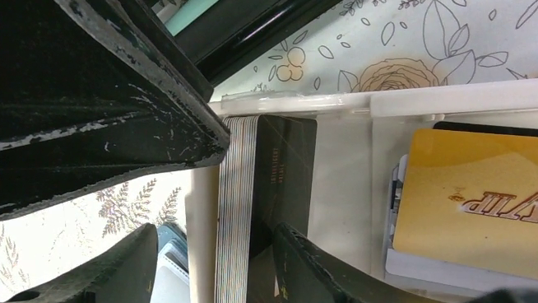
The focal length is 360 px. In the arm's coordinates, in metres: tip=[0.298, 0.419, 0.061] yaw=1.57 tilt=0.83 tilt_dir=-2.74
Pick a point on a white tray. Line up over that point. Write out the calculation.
White tray: at (410, 110)
Spot straight below the gripper: (214, 228)
Gap right in the image ≈ 0.070 m
Gap up in the image ≈ 0.045 m
Image right, in the arm's axes = (cos(yaw), sin(yaw)) = (cos(1.57), sin(1.57)) = (0.001, 1.000)
Image up, in the arm's axes = (-sin(yaw), cos(yaw)) = (-1.000, 0.001)
Move = gap right · image right + gap up · image up = 0.070 · (0.001, 1.000) + 0.045 · (-1.000, 0.001) = (-0.045, 0.070) m
New position = tip + move = (0.298, 0.419) + (-0.045, 0.070) = (0.253, 0.489) m
Length of the move = √((-0.045)² + 0.070²) = 0.083 m
Lined up to begin with (within 0.02 m)? 0.083 ≥ 0.02, so no
